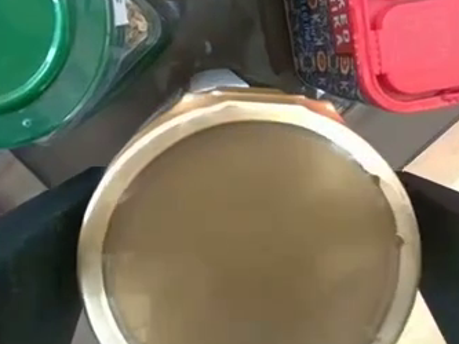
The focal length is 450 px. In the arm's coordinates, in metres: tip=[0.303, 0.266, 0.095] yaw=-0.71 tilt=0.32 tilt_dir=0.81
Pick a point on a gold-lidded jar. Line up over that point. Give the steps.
Gold-lidded jar: pixel (250, 235)
Spot straight below the gripper: (250, 187)
Offset right in the image ≈ -0.003 m
Offset up in the image ≈ -0.003 m
Image right, in the arm's axes = (cos(yaw), sin(yaw)) = (cos(-0.71), sin(-0.71)) = (0.758, -0.652)
Image up, in the arm's axes = (-sin(yaw), cos(yaw)) = (0.652, 0.758)
Move = offset right · image right + offset up · image up = -0.003 · (0.758, -0.652) + (-0.003) · (0.652, 0.758) = (-0.004, 0.000) m
New position = tip + move = (0.303, 0.266) + (-0.004, 0.000) = (0.299, 0.266) m
Length of the move = √((-0.004)² + 0.000²) = 0.004 m
Lined up already (within 0.02 m)? 0.004 < 0.02, so yes
